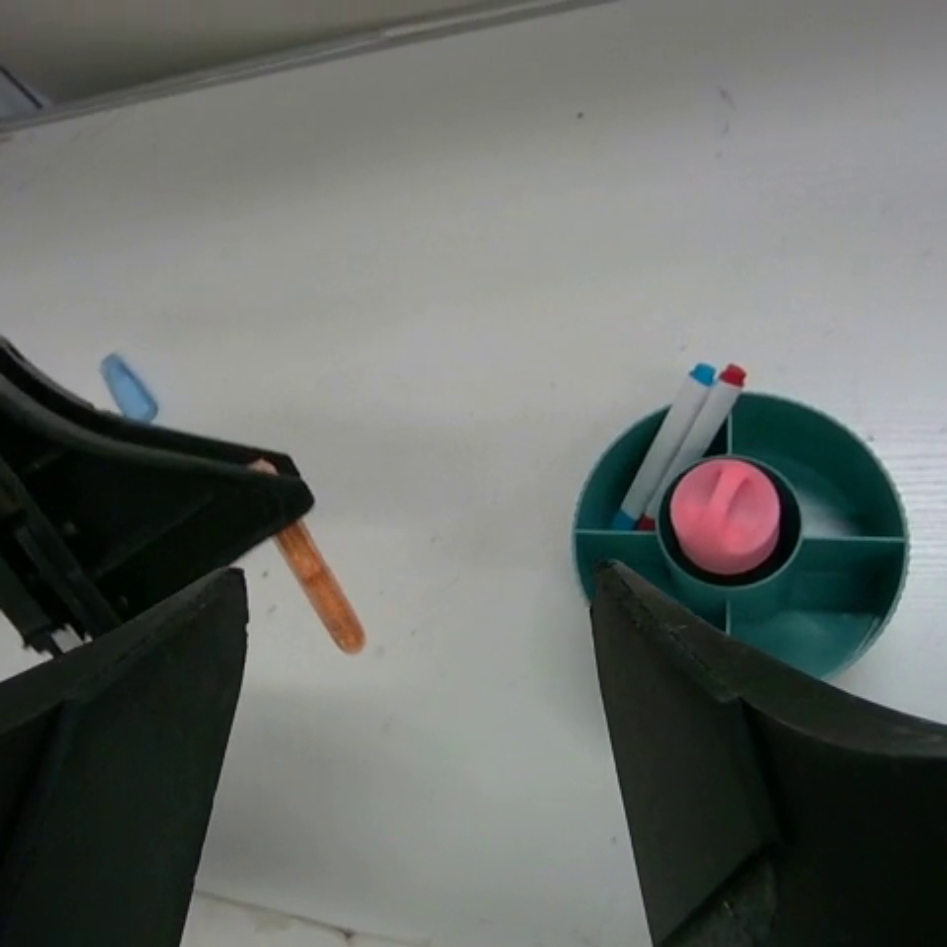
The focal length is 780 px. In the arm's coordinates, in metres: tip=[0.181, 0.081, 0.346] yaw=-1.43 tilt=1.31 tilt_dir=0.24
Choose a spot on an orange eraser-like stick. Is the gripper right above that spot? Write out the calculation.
Orange eraser-like stick: at (298, 551)
Going straight down, the gripper lands at: (646, 738)
Offset right in the image: about -0.093 m
Offset up in the image: about 0.052 m
Image right, in the arm's axes = (cos(yaw), sin(yaw)) = (cos(-1.43), sin(-1.43)) = (0.140, -0.990)
Image up, in the arm's axes = (-sin(yaw), cos(yaw)) = (0.990, 0.140)
Move = offset right * image right + offset up * image up = -0.093 * (0.140, -0.990) + 0.052 * (0.990, 0.140) = (0.038, 0.099) m
Target = tip + move = (0.181, 0.081) + (0.038, 0.099) = (0.219, 0.180) m
Length of the move = sqrt(0.038^2 + 0.099^2) = 0.106 m
Lined up (within 0.02 m)? 0.106 >= 0.02, so no
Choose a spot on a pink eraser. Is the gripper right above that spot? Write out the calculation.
Pink eraser: at (725, 508)
Going straight down, the gripper lands at: (646, 738)
Offset right in the image: about 0.059 m
Offset up in the image: about 0.069 m
Image right, in the arm's axes = (cos(yaw), sin(yaw)) = (cos(-1.43), sin(-1.43)) = (0.140, -0.990)
Image up, in the arm's axes = (-sin(yaw), cos(yaw)) = (0.990, 0.140)
Move = offset right * image right + offset up * image up = 0.059 * (0.140, -0.990) + 0.069 * (0.990, 0.140) = (0.077, -0.049) m
Target = tip + move = (0.181, 0.081) + (0.077, -0.049) = (0.258, 0.032) m
Length of the move = sqrt(0.077^2 + (-0.049)^2) = 0.091 m
Lined up (within 0.02 m)? 0.091 >= 0.02, so no
